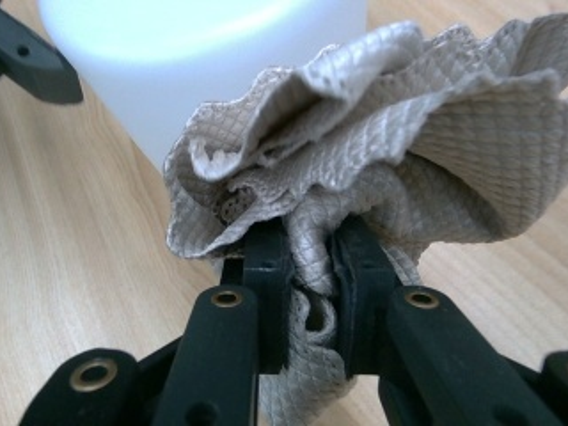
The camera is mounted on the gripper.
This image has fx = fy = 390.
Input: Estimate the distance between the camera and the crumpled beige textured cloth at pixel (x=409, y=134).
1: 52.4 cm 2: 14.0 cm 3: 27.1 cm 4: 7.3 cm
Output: 4
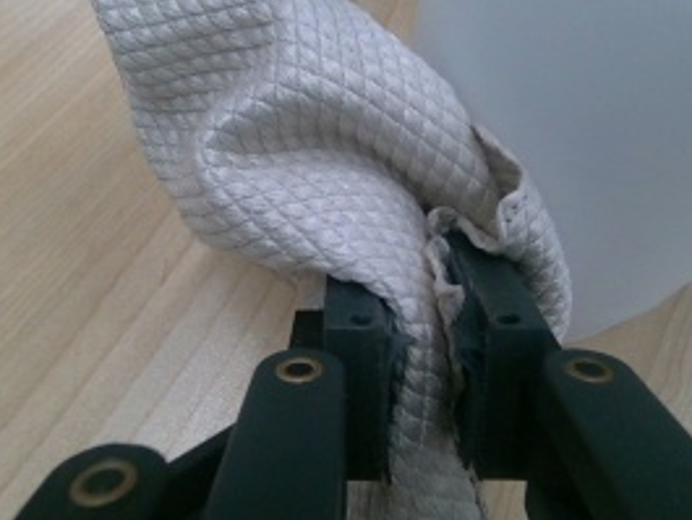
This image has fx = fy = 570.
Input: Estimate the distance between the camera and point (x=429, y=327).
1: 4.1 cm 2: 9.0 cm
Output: 2
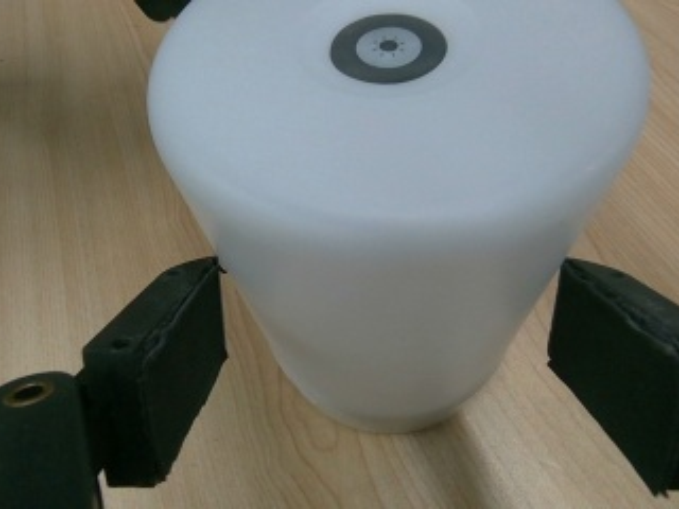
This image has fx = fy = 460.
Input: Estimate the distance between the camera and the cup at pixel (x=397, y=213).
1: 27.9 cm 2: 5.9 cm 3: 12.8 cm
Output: 2
